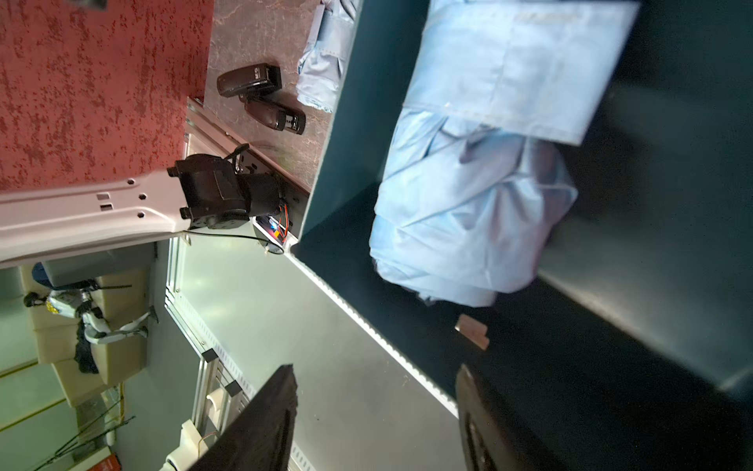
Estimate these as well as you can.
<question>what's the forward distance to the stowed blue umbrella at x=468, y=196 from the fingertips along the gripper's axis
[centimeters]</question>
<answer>~2.4 cm</answer>
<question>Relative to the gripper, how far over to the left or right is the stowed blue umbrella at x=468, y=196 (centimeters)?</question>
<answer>right by 3.2 cm</answer>
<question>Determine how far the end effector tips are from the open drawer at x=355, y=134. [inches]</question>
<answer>~3.9 in</answer>
